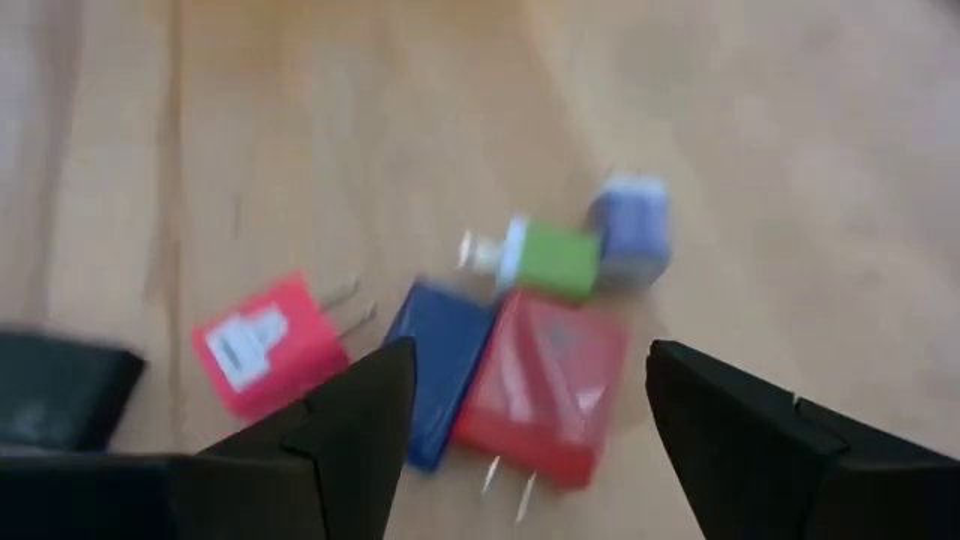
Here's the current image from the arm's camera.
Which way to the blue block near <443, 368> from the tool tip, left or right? left
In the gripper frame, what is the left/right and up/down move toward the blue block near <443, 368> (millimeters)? left 24mm, down 31mm
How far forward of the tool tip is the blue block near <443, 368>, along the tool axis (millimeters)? 45mm
